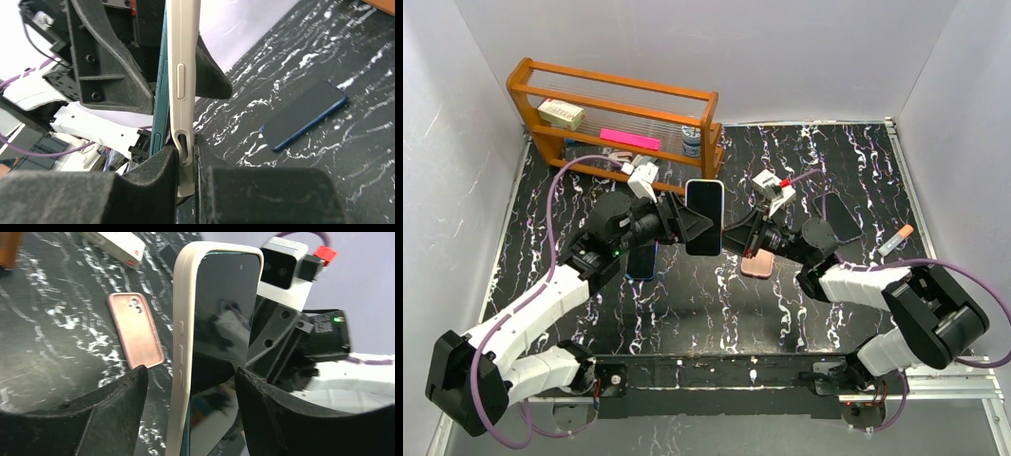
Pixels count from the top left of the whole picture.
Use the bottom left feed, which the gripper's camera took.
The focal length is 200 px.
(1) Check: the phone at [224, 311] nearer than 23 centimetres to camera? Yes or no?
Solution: Yes
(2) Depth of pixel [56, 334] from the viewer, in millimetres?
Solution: 295 millimetres
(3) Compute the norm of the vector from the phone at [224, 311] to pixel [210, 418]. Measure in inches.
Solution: 3.0 inches
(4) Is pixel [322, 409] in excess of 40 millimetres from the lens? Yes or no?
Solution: Yes
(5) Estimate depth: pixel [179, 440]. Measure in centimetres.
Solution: 12.8 centimetres
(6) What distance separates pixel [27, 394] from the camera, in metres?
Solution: 0.254 metres
